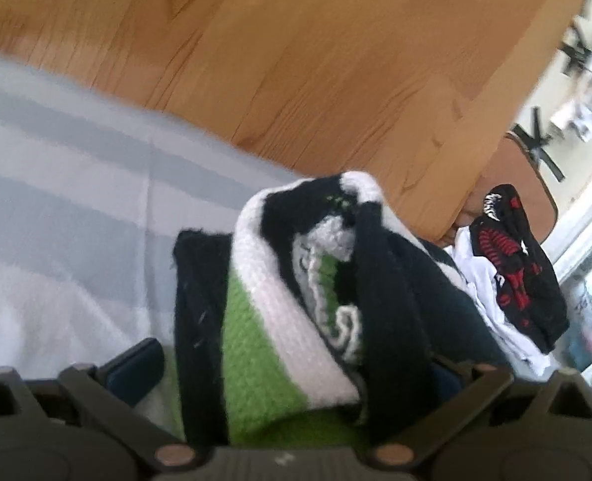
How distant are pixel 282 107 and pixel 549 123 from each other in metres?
0.468

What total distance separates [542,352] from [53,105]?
0.630 m

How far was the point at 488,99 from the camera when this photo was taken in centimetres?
46.2

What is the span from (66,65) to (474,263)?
0.545 metres

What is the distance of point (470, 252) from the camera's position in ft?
1.572

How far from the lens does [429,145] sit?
0.490 meters

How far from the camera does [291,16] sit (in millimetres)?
351

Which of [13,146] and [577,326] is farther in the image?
[577,326]

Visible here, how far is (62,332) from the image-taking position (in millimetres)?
124

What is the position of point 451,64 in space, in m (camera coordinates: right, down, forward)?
(0.204, -0.232, 0.420)

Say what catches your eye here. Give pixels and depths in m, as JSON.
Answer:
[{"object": "striped bedsheet", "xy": [2, 214], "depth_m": 0.143}, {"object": "wooden floor", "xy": [275, 40], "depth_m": 0.366}]

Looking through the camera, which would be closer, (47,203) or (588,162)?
(47,203)

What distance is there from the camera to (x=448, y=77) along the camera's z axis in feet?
1.413

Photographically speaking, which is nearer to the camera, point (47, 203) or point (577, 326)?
point (47, 203)

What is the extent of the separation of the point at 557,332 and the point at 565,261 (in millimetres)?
388

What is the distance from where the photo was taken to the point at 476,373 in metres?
0.088

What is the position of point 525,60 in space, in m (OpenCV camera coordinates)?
(0.343, -0.271, 0.432)

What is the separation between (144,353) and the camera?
0.116 metres
